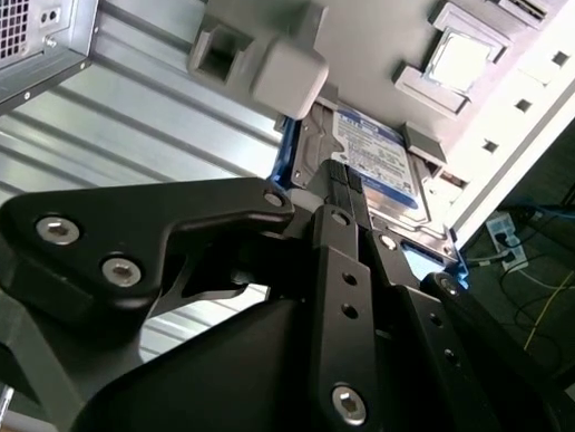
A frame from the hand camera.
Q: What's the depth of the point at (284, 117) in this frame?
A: about 31.6 cm
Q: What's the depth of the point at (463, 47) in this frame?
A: about 29.9 cm
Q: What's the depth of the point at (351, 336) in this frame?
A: about 7.8 cm
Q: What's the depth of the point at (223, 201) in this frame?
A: about 10.3 cm
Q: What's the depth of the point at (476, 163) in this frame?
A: about 36.6 cm
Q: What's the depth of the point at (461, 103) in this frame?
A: about 32.3 cm
